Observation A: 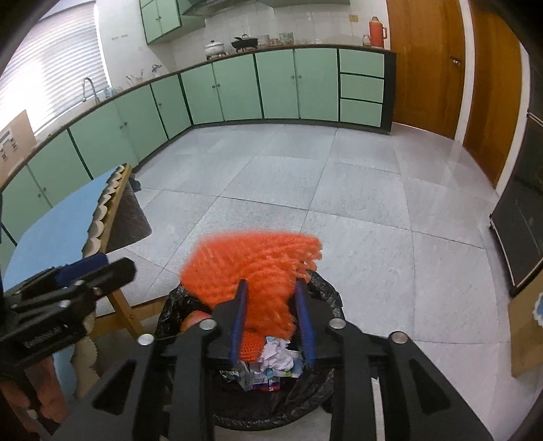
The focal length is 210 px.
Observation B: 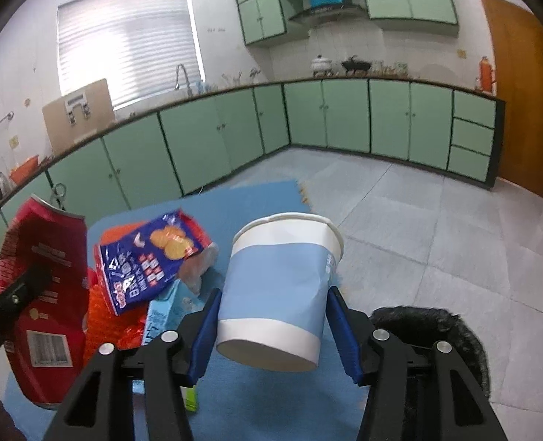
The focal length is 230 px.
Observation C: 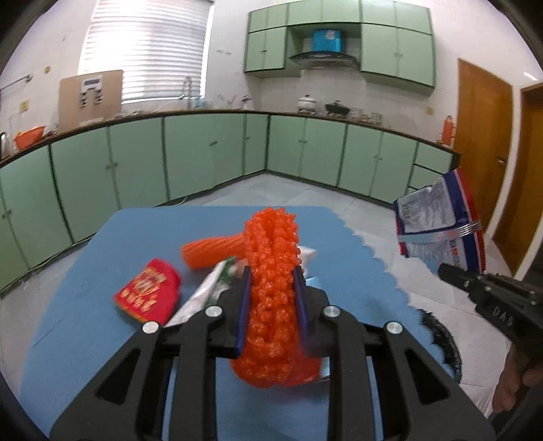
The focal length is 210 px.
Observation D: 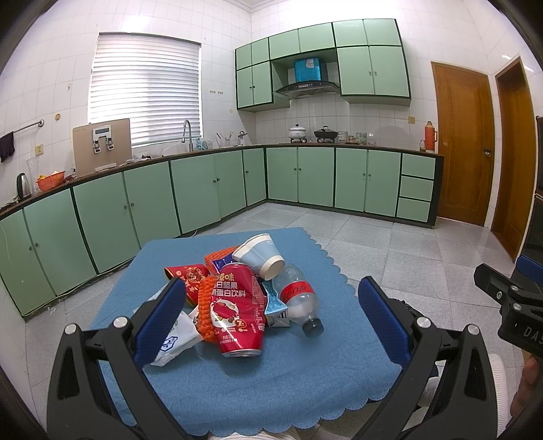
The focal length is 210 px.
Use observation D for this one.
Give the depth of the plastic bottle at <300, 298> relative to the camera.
It's 337 millimeters away.
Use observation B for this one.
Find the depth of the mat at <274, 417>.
120 millimeters or so.
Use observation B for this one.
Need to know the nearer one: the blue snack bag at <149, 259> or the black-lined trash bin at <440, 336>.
Closer: the blue snack bag
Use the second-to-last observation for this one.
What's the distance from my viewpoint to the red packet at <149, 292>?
The camera is 207 millimeters from the red packet at <149, 292>.
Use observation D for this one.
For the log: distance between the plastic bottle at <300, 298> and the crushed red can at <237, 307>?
That's roughly 107 millimeters.
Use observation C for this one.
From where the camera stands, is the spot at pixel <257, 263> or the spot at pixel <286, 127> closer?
the spot at pixel <257, 263>
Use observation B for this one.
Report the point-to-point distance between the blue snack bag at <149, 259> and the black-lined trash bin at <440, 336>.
515 millimeters or so.
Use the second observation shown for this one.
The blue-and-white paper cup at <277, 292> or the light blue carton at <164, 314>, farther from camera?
It's the light blue carton.
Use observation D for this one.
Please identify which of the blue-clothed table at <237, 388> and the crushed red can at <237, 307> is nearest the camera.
The blue-clothed table is closer to the camera.
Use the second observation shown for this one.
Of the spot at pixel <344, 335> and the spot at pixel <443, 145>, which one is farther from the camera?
the spot at pixel <443, 145>
